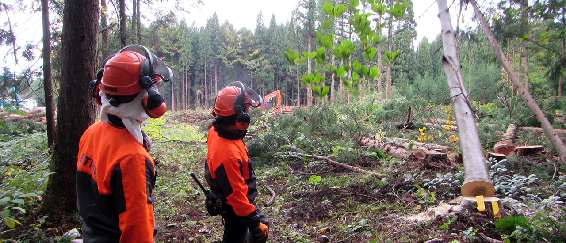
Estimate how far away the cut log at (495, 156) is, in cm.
519.7
